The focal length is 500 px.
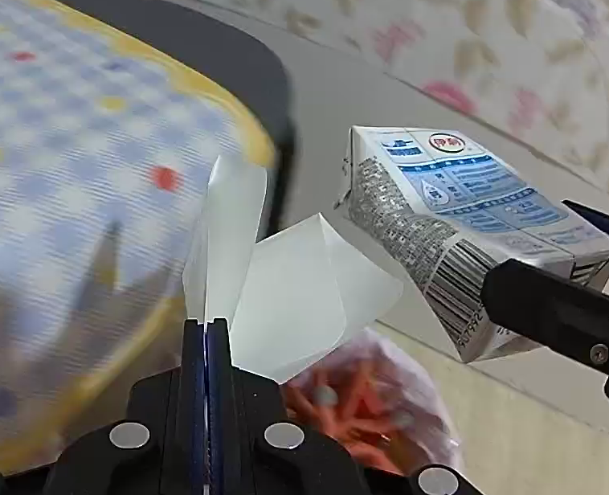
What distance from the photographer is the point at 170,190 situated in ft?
0.84

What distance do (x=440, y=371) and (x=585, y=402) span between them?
320 millimetres

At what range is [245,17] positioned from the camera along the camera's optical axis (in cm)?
62.7

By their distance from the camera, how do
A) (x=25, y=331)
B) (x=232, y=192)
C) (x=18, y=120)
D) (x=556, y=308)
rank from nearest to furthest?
1. (x=556, y=308)
2. (x=232, y=192)
3. (x=25, y=331)
4. (x=18, y=120)

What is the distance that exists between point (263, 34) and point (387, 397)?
1.599ft

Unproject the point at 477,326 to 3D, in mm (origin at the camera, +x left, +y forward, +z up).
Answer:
(-51, 137, -23)

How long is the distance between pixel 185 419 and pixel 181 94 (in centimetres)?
26.3

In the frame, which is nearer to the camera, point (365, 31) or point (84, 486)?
point (84, 486)

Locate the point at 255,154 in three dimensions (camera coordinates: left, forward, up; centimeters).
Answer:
(3.0, 31.1, 5.9)

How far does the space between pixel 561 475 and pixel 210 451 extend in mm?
925

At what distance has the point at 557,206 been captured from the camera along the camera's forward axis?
0.573 feet

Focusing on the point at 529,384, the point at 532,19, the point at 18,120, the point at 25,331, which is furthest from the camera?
the point at 529,384

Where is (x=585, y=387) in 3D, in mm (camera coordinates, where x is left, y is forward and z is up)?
(-539, 799, -263)

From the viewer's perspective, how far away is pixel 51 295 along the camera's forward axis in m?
0.20

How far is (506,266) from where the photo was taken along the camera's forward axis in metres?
0.12

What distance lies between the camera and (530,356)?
2.646ft

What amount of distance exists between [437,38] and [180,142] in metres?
0.43

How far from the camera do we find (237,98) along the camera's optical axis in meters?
0.32

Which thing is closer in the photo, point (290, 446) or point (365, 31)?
point (290, 446)

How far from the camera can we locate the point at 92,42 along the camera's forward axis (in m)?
0.33

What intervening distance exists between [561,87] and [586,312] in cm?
55.3

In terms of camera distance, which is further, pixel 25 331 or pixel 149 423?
pixel 25 331

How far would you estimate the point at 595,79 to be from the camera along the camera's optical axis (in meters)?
0.52
